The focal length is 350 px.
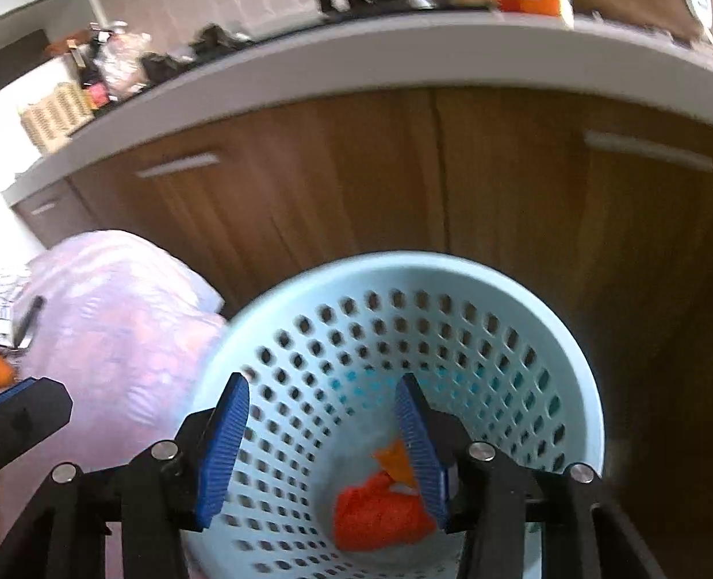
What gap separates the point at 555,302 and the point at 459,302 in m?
0.186

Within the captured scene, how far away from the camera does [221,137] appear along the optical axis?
329mm

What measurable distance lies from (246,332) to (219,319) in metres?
0.035

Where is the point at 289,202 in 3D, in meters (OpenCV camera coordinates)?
(-0.073, -0.097, 0.380)

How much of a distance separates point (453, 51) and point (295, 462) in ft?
1.286

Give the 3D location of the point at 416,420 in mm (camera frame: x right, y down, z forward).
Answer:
(18, 38, 97)

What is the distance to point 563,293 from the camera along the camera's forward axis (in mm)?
359

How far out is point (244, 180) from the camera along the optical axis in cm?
37.1

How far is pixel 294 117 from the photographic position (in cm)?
29.6

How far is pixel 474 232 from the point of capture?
0.343 meters

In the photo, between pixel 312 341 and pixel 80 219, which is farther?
pixel 80 219

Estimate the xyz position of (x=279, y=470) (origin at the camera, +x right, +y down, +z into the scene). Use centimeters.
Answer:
(-6.9, 17.0, 29.7)

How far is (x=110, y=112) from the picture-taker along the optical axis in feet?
1.205

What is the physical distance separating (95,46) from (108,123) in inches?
28.12

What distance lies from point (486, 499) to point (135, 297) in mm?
270

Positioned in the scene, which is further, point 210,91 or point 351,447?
point 351,447

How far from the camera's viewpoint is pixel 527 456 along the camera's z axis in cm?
23.4

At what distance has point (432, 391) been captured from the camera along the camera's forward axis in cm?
37.0

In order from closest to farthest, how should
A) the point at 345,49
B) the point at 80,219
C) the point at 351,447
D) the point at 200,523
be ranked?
the point at 200,523
the point at 345,49
the point at 351,447
the point at 80,219

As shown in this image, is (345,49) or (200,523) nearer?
(200,523)

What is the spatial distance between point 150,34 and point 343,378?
3.669ft

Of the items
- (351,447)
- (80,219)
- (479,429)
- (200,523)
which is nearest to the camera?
(200,523)

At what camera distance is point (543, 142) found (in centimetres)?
24.8
